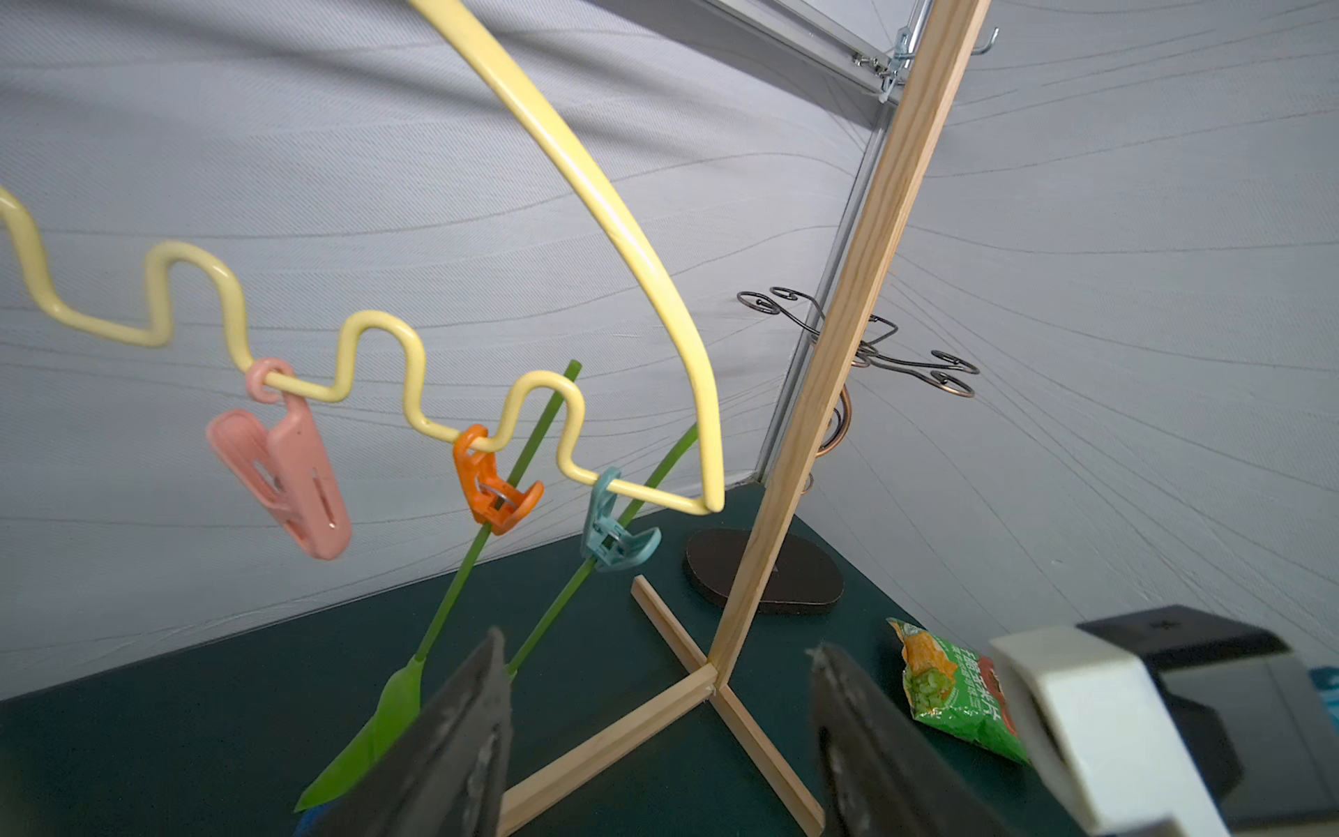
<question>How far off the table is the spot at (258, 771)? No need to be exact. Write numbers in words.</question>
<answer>zero centimetres</answer>
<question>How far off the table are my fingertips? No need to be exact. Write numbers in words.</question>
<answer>thirty-five centimetres</answer>
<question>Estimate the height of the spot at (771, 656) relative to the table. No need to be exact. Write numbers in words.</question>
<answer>zero centimetres</answer>
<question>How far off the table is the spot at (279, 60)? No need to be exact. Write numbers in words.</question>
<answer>forty-three centimetres</answer>
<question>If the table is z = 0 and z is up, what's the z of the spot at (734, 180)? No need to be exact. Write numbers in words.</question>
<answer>forty-two centimetres</answer>
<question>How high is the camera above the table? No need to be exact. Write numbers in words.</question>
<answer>forty-four centimetres</answer>
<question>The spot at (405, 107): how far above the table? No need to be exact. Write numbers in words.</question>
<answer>forty-two centimetres</answer>
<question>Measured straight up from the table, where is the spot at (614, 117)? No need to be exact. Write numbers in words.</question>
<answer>forty-five centimetres</answer>
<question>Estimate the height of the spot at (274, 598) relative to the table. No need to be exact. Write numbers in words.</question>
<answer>two centimetres</answer>
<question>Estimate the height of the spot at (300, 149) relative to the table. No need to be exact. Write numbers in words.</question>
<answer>thirty-eight centimetres</answer>
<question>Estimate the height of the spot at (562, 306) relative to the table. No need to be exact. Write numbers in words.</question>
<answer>twenty-eight centimetres</answer>
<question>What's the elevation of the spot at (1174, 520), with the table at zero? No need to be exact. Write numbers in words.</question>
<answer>twenty-four centimetres</answer>
